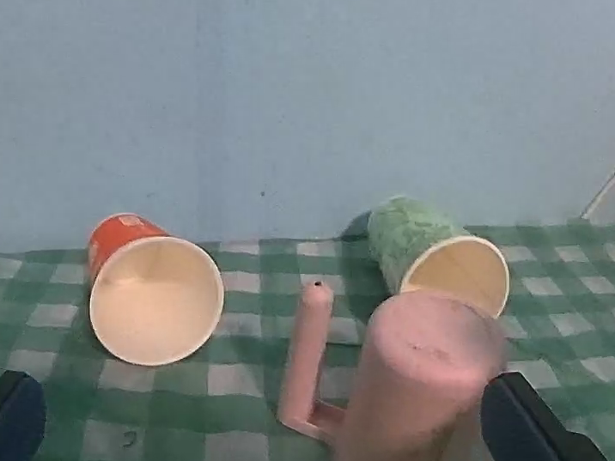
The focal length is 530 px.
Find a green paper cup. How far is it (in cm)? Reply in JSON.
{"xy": [418, 248], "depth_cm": 34.3}
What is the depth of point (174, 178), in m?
0.453
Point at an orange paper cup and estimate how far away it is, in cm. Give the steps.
Location: (166, 330)
Edges: (91, 290), (223, 290)
Size in the image = 223 - 91 = 132 px
Actual size ~ 8.5 cm
Distance from the camera = focal length * actual size / size in the image = 530 * 8.5 / 132 = 34.1 cm
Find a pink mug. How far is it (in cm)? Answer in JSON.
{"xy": [404, 434], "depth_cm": 21.7}
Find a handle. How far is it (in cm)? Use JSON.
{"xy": [299, 411], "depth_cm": 28.3}
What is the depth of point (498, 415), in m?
0.097
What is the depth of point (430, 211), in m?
0.398
